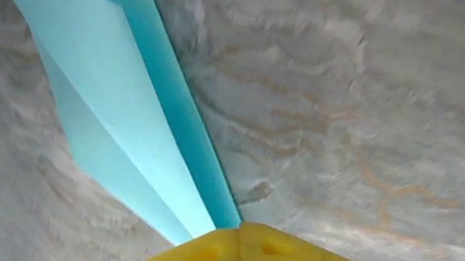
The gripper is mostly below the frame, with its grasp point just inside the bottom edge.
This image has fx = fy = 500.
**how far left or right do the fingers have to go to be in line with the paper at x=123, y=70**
Something like 1.7 inches left.

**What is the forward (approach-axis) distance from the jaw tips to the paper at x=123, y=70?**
4.1 inches ahead.

